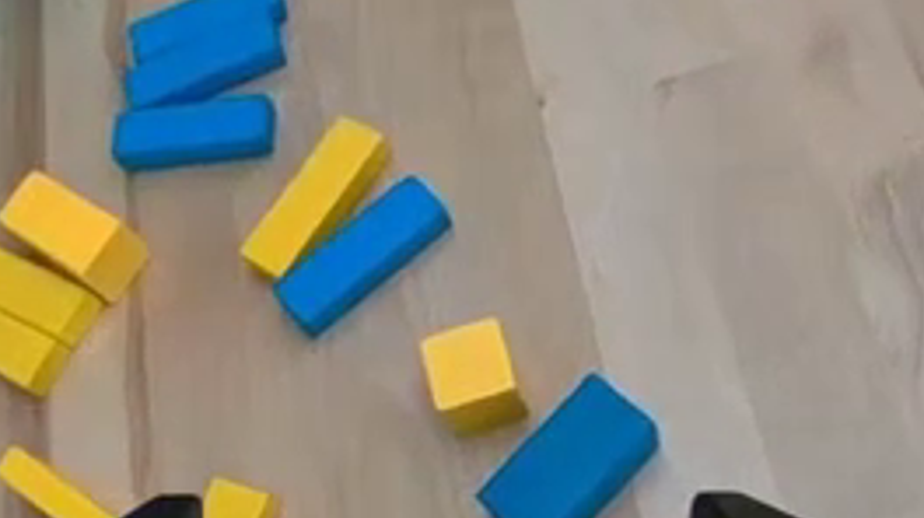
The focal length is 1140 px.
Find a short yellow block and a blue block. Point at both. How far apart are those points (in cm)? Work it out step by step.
Short yellow block: at (50, 215), depth: about 49.9 cm
Blue block: at (596, 439), depth: about 38.8 cm
Offset across the image: about 23.4 cm
Depth offset = 49.9 - 38.8 = 11.1 cm
Distance = sqrt(offset across the image^2 + depth offset^2) = sqrt(23.4^2 + 11.1^2) = 25.9 cm
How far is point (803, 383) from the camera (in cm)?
40.1
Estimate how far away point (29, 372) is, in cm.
48.7
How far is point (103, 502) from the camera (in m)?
0.467
